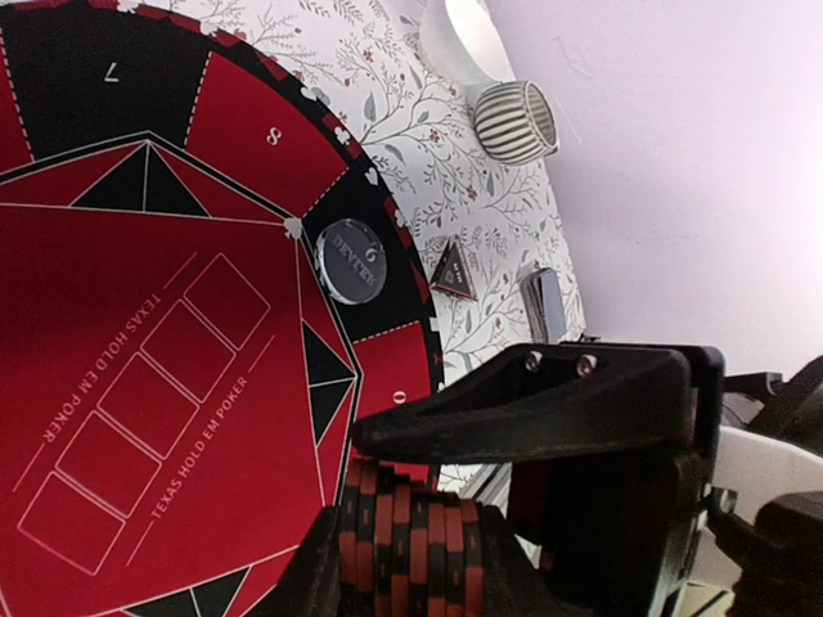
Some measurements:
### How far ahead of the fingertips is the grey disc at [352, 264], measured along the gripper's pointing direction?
Roughly 221 millimeters.

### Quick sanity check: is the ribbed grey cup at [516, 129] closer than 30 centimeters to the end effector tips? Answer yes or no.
No.

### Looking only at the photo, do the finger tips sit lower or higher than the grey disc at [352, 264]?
Lower.

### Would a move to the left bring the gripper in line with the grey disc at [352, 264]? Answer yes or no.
Yes.

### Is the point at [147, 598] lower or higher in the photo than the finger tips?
Lower.

